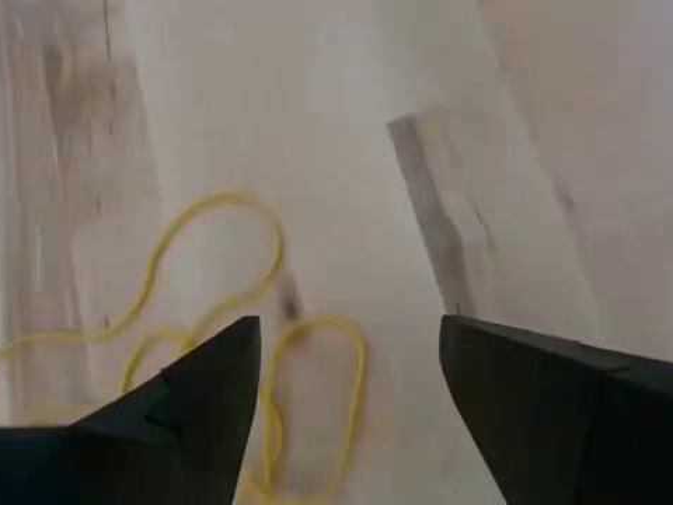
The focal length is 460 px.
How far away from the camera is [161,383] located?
6.9 cm

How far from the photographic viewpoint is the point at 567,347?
0.257 feet

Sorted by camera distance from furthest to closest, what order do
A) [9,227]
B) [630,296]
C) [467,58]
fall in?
1. [9,227]
2. [467,58]
3. [630,296]

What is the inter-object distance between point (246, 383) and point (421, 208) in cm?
9.2

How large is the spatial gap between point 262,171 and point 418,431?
102 mm

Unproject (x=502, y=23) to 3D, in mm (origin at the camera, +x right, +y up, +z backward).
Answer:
(57, 79, -160)

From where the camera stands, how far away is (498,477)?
0.299 feet

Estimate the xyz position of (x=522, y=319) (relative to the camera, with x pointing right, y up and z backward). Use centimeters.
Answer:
(5.6, -2.0, -14.2)

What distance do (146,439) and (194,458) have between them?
0.013m

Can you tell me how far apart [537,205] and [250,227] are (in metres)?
0.096

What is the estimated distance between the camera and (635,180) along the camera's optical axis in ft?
0.474

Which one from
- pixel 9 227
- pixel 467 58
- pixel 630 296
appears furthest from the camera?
pixel 9 227

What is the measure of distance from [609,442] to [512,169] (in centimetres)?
10.3

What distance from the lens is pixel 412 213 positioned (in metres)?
0.154

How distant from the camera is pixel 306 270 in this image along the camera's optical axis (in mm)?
157

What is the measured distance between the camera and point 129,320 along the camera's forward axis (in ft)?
0.541

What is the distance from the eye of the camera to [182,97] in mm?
177

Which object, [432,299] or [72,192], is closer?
[432,299]

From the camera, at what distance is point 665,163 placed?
144 millimetres

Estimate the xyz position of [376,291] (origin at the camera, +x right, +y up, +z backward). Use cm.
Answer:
(1.3, -1.3, -15.1)

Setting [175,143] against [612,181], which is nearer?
[612,181]

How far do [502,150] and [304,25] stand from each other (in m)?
0.088

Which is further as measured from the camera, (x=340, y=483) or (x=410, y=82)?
(x=410, y=82)
